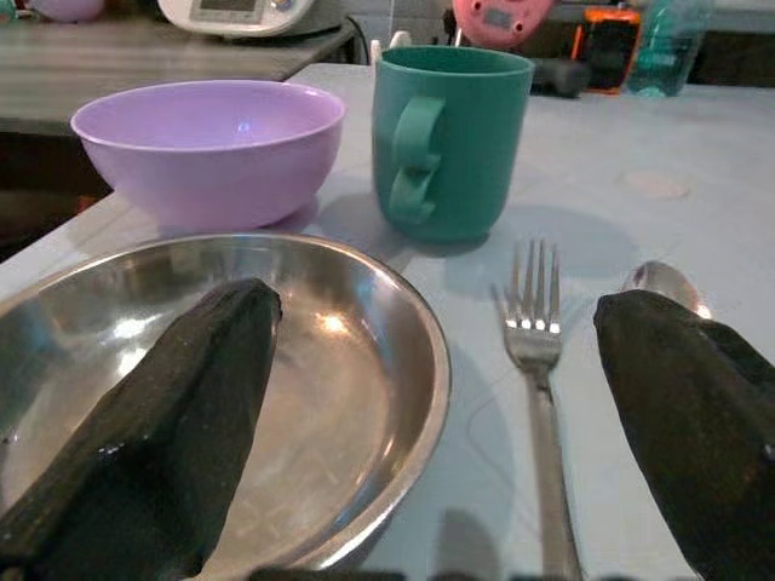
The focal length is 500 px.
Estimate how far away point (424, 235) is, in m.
0.259
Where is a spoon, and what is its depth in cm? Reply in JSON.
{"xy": [658, 277], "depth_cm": 21.6}
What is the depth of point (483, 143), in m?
0.231
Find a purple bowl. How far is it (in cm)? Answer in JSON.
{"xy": [208, 154], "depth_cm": 21.6}
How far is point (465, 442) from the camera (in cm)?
17.0
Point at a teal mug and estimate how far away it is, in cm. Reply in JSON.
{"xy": [451, 103], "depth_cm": 21.5}
